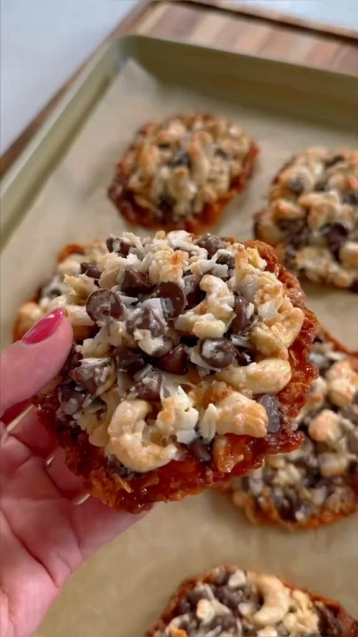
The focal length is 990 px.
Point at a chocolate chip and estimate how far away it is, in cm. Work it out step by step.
Location: (92, 373)
Endpoints: (75, 381), (110, 364)
Apparent size = √((110 − 75)² + (381 − 364)²) = 39 px
Physical size ≈ 1.0 cm
Depth = focal length × physical size / apparent size = 990 × 1.0 / 39 = 25.4 cm
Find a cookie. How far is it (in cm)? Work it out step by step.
Location: (181, 366)
Endpoints: (91, 492), (265, 246)
Apparent size = √((265 − 91)² + (492 − 246)²) = 301 px
Physical size ≈ 8.1 cm
Depth = focal length × physical size / apparent size = 990 × 8.1 / 301 = 26.6 cm
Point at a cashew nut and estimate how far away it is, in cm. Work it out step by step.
Location: (137, 439)
Endpoints: (117, 407), (156, 468)
Apparent size = √((156 − 117)² + (468 − 407)²) = 72 px
Physical size ≈ 1.9 cm
Depth = focal length × physical size / apparent size = 990 × 1.9 / 72 = 26.1 cm
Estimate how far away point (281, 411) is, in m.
0.27
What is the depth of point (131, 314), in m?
0.27
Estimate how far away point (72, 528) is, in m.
0.32
